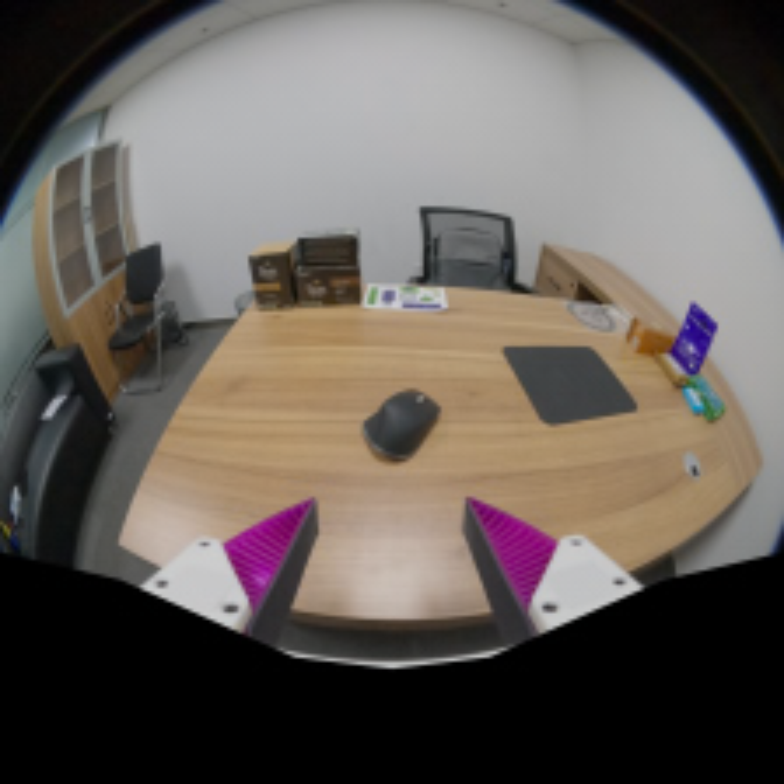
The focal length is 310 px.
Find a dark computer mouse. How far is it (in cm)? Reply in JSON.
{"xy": [397, 428], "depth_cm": 37.5}
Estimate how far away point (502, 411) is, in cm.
45.3
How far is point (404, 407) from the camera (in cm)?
39.4
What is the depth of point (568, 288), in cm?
117.5
